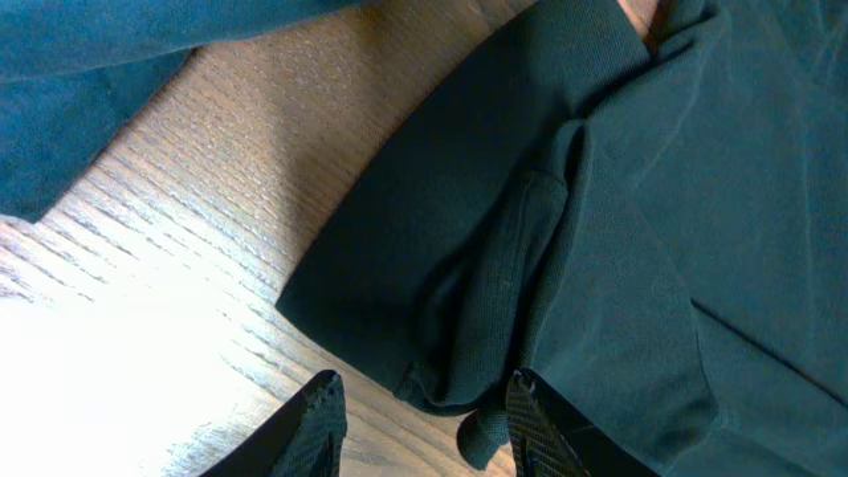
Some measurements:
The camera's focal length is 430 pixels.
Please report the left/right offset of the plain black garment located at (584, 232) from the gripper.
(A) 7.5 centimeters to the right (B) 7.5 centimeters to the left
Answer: A
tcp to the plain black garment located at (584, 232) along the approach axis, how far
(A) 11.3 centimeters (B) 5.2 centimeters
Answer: A
